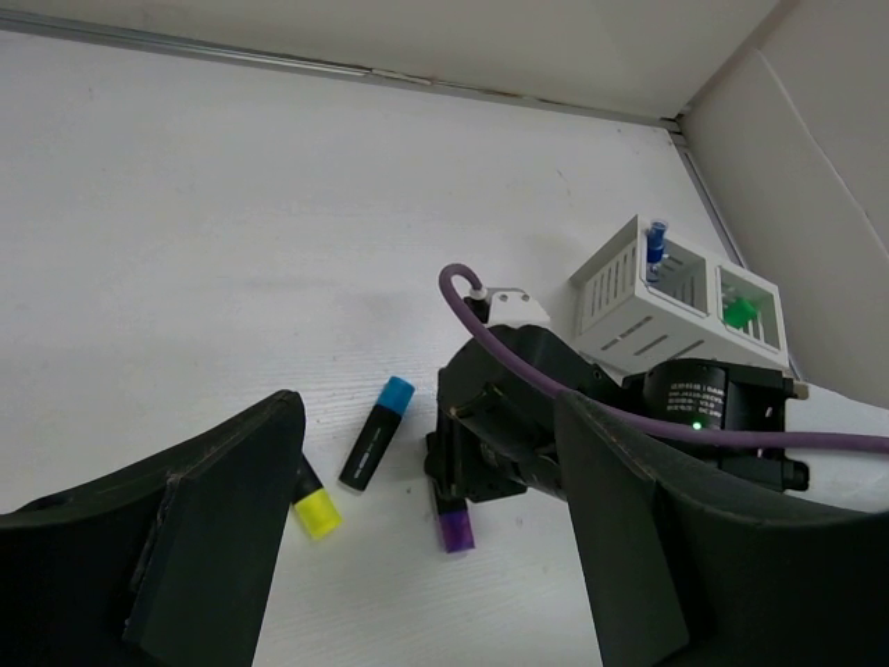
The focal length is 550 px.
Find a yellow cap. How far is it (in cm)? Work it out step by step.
Pixel: (316, 510)
Opposite edges: (308, 496), (328, 533)
Span in pixels = √((328 - 308)² + (533 - 496)²) = 42 px
True span ≈ 3.2 cm
Distance from the camera = focal length × true span / span in pixels = 550 × 3.2 / 42 = 41.9 cm
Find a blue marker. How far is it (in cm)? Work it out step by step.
Pixel: (384, 420)
Opposite edges: (350, 487), (404, 380)
Span in pixels = √((404 - 350)² + (487 - 380)²) = 120 px
True span ≈ 10.4 cm
Distance from the camera = focal length × true span / span in pixels = 550 × 10.4 / 120 = 47.7 cm
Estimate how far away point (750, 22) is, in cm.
77.3
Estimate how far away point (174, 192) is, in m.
0.503
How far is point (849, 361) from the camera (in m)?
0.727
